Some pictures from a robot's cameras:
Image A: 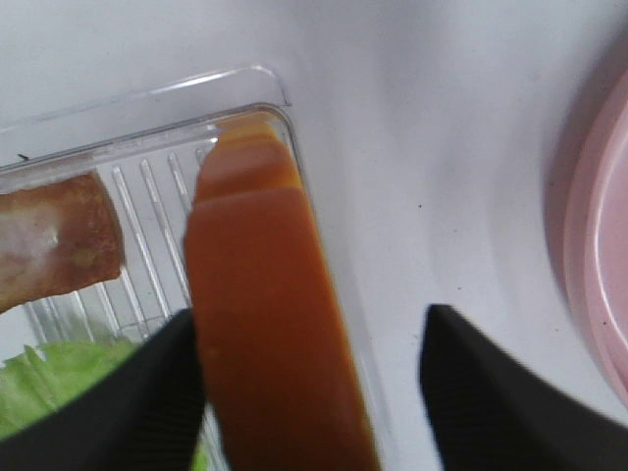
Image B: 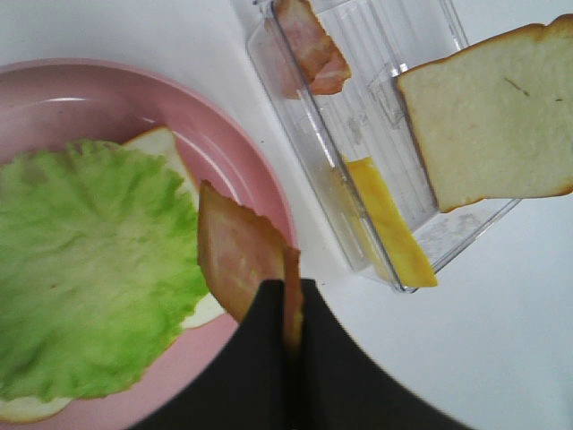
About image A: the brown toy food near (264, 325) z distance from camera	8 cm
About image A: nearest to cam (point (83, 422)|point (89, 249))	Point (83, 422)
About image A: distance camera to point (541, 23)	19 cm
